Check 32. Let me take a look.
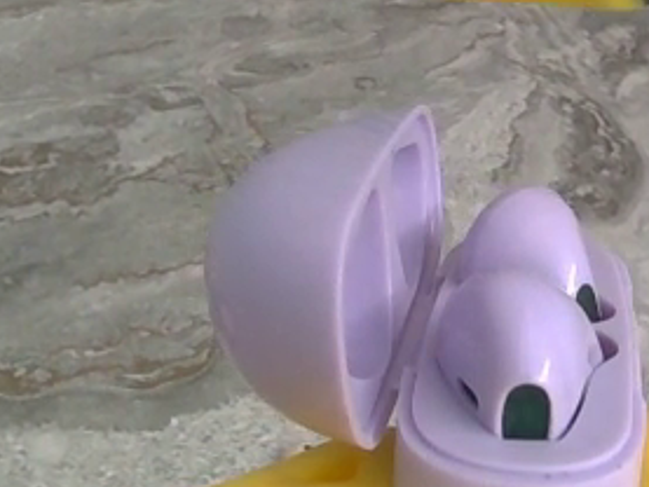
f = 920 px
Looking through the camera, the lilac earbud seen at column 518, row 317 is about 7 centimetres away.
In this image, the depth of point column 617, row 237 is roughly 45 centimetres.
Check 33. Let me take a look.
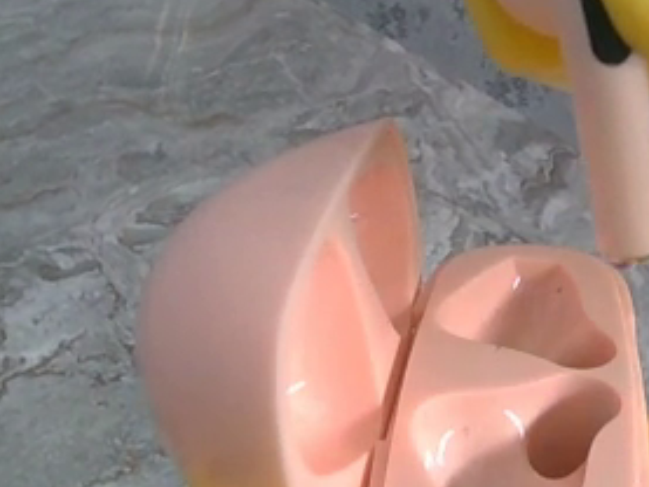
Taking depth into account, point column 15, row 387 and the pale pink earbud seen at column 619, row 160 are 34 centimetres apart.
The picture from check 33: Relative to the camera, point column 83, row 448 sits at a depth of 36 centimetres.
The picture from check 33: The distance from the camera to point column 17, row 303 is 40 centimetres.
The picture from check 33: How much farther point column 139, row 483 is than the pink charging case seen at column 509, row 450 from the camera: 28 centimetres.
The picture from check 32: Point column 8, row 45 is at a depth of 47 centimetres.
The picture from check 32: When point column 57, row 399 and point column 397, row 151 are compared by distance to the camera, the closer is point column 397, row 151.
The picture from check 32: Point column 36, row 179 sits 41 centimetres from the camera.
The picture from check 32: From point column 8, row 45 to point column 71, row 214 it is 12 centimetres.
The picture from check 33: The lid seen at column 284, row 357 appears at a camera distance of 6 centimetres.
